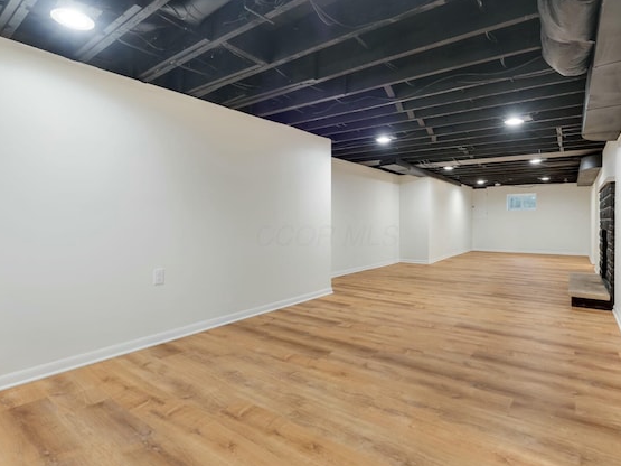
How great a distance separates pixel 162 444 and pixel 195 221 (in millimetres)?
2088

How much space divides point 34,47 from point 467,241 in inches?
470

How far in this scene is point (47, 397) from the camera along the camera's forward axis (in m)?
2.24

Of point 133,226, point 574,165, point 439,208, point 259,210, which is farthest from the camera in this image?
point 439,208

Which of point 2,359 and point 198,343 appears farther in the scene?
point 198,343

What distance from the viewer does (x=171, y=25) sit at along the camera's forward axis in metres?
2.27

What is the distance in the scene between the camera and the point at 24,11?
208 cm

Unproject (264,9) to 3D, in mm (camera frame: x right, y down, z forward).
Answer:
(-257, -1270, 1972)

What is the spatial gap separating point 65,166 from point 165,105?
3.28ft

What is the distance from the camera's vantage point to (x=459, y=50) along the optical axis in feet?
8.15

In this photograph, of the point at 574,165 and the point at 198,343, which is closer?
the point at 198,343

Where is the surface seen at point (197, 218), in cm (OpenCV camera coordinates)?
(-111, -14, 344)

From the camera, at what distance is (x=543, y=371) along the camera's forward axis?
7.96ft

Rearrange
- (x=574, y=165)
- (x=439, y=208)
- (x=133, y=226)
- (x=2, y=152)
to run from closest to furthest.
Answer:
(x=2, y=152) → (x=133, y=226) → (x=574, y=165) → (x=439, y=208)

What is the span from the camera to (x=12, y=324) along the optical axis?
242 cm

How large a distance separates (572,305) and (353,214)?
13.2ft

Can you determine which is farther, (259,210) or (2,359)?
(259,210)

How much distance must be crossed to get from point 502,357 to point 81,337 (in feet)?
10.9

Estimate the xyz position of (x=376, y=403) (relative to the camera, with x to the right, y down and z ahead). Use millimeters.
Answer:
(401, 1030, 2046)

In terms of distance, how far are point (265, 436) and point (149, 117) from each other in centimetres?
271

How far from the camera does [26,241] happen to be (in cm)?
245

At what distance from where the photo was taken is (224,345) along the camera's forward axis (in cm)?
307

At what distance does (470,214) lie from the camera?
1198 centimetres
